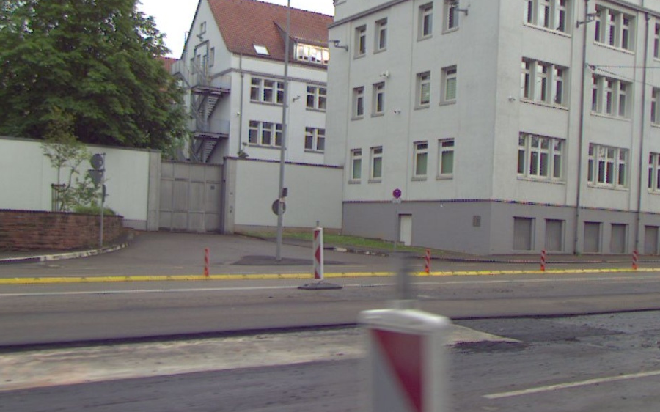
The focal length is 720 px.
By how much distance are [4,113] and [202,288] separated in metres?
30.3

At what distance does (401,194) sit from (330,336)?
32989mm

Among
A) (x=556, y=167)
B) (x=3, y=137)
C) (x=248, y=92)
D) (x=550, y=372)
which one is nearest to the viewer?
(x=550, y=372)

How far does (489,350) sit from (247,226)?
111 feet

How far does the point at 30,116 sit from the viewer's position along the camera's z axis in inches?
1466

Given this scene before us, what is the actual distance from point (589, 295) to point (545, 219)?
25.5 meters

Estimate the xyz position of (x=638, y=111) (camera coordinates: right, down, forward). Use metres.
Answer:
(18.02, -5.28, 43.94)

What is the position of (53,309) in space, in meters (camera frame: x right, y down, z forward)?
(-3.81, 1.37, 9.68)

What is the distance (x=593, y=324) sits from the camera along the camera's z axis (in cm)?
1096

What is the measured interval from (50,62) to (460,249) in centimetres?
2259

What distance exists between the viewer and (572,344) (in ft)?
29.7

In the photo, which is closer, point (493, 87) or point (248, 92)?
point (493, 87)

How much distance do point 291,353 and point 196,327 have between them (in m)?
1.59

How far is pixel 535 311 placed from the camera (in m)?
12.3

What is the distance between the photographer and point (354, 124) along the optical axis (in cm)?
4567

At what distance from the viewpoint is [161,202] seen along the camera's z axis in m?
40.8

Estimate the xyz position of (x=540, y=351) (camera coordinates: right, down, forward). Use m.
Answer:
(2.44, 1.64, 8.58)

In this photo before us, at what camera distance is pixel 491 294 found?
46.9 feet

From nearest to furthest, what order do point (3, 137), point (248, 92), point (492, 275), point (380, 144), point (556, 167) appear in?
point (492, 275)
point (3, 137)
point (556, 167)
point (380, 144)
point (248, 92)

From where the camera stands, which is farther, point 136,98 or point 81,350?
point 136,98

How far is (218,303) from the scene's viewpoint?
10964 millimetres

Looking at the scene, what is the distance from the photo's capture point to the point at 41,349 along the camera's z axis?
767cm
